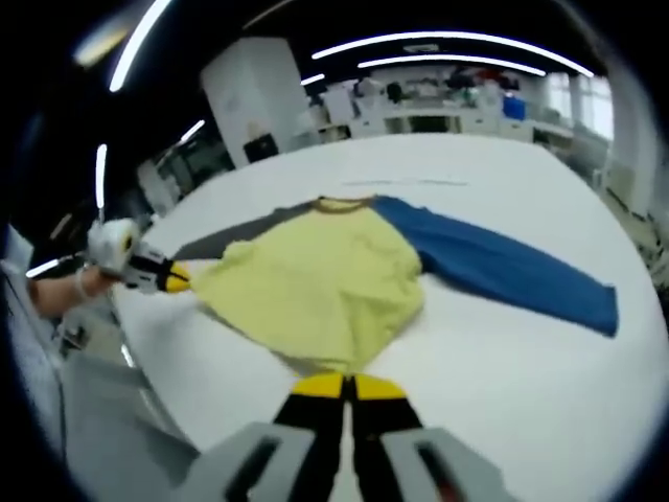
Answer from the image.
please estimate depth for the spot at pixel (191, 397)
189mm.
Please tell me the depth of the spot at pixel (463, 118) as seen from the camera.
1530mm.
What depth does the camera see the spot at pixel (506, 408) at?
118mm.
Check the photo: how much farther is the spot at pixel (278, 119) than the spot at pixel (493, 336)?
2070mm.
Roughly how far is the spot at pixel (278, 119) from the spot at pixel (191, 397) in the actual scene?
3018mm.
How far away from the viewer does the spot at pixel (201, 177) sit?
4166mm.
